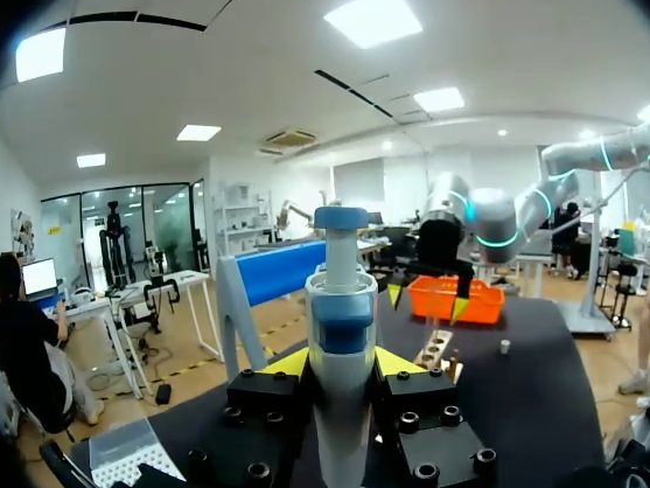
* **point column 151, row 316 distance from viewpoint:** 2.37 meters
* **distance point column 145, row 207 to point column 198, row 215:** 1.42 meters
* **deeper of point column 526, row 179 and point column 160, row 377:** point column 526, row 179
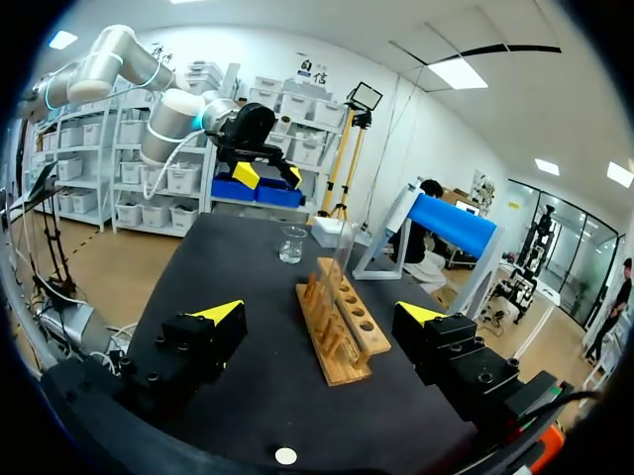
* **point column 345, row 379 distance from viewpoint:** 0.24 meters
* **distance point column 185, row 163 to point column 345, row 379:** 2.09 meters
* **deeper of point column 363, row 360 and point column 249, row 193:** point column 249, row 193
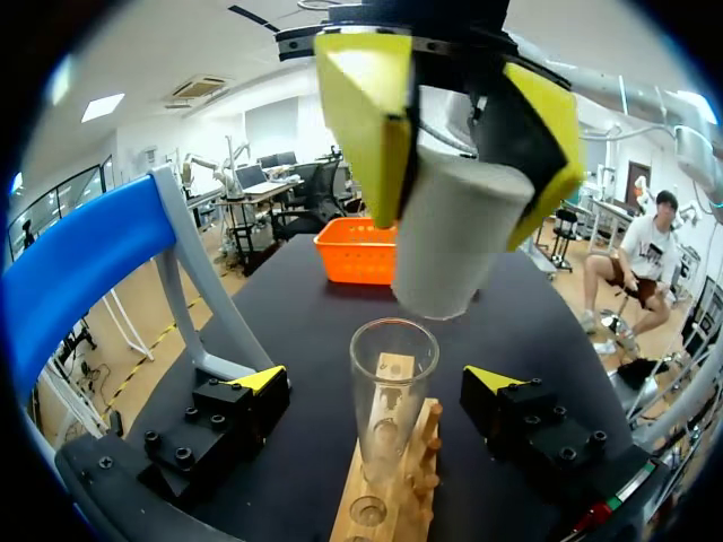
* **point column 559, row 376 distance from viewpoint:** 0.24 meters
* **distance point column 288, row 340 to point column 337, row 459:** 0.19 meters
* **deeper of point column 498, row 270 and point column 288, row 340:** point column 498, row 270
